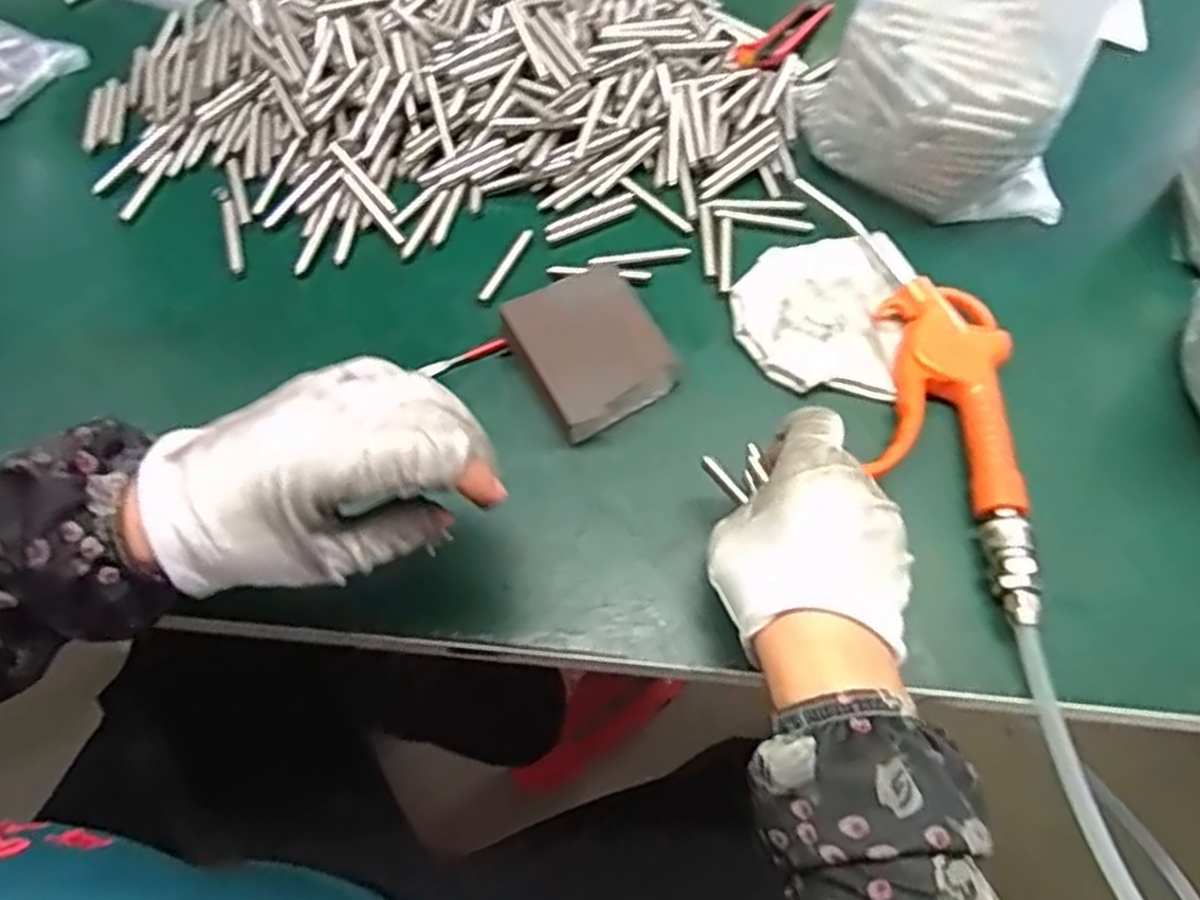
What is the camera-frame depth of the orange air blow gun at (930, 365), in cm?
43.7
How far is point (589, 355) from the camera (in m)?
0.43
